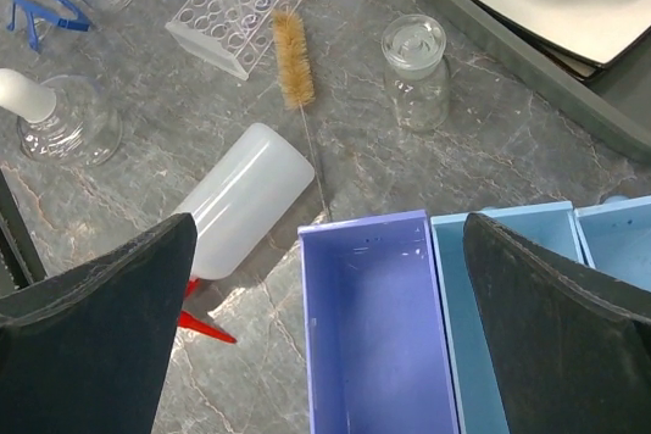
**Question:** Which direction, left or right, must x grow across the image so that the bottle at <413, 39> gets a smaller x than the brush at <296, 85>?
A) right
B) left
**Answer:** B

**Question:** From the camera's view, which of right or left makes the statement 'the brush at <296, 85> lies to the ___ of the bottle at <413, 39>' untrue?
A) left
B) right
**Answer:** B

